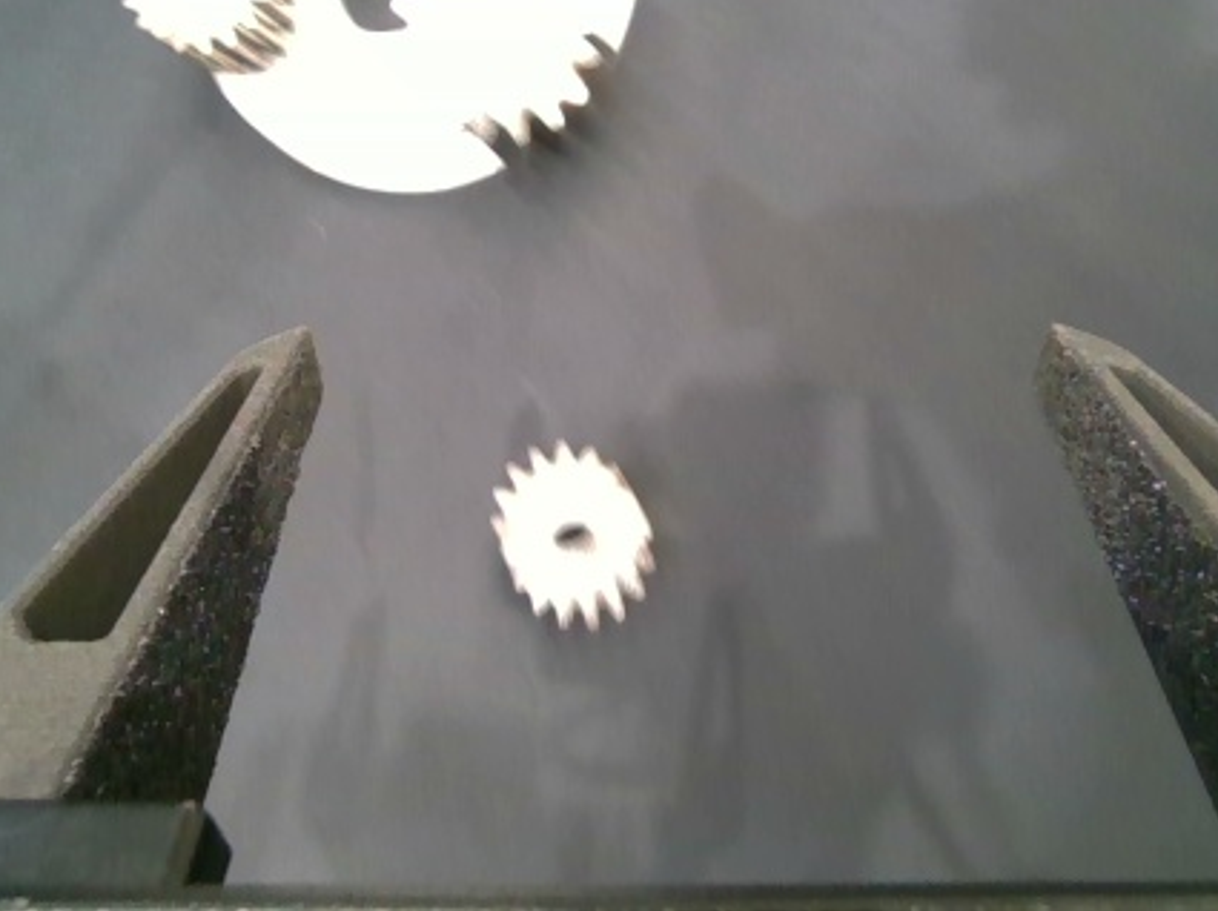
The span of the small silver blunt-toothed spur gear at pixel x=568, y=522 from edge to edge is 4 centimetres.
